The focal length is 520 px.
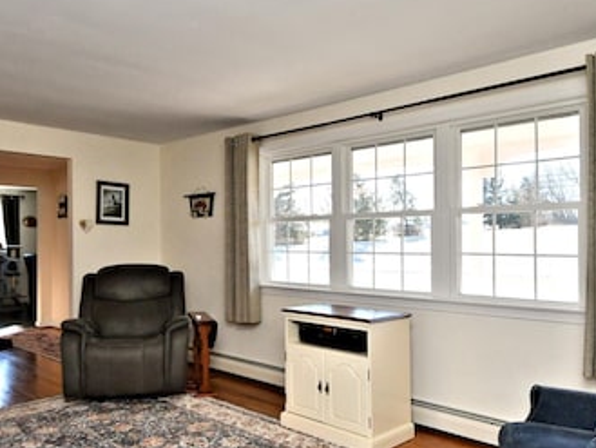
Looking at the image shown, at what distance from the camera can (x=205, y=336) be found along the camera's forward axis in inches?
174

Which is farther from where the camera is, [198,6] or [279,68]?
[279,68]

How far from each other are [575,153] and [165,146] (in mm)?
4045

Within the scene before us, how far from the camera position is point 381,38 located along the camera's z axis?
10.0 ft

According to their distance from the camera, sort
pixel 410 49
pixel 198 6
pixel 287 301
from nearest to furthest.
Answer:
1. pixel 198 6
2. pixel 410 49
3. pixel 287 301

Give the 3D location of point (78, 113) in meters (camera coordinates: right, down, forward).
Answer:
(-1.93, -0.96, 4.42)

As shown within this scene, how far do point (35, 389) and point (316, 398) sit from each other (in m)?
2.55

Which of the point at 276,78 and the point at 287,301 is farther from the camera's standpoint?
the point at 287,301

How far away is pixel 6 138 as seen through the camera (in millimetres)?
4595

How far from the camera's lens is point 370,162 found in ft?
13.9

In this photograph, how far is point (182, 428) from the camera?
337 cm

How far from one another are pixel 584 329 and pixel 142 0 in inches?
115

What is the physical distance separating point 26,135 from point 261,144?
2.26 meters

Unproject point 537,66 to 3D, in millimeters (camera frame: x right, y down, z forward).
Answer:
(1392, -926, 3402)

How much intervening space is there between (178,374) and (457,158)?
2637 mm

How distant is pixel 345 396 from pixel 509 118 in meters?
2.03

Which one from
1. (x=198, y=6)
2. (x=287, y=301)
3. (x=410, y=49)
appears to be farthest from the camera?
(x=287, y=301)

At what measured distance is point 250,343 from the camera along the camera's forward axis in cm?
494

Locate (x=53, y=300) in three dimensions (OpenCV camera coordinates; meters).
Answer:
(-3.75, 1.16, 7.49)

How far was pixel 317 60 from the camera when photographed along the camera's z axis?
337cm

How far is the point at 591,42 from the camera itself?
10.6 feet

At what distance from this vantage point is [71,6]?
2433mm
